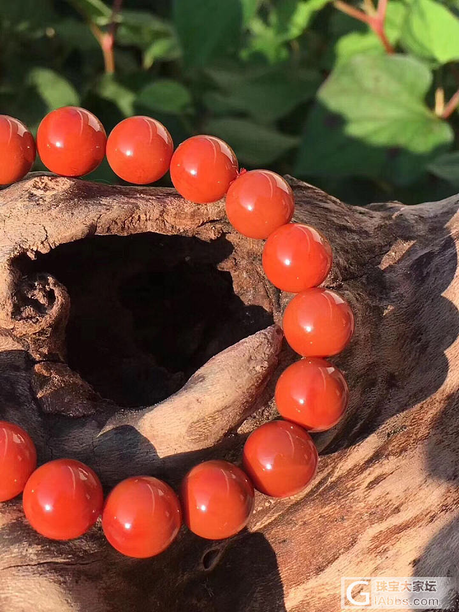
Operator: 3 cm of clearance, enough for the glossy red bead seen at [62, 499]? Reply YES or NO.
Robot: YES
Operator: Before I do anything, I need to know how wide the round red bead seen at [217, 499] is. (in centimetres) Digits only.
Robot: 1.2
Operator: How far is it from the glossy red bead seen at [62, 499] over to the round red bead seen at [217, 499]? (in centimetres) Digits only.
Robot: 2.4
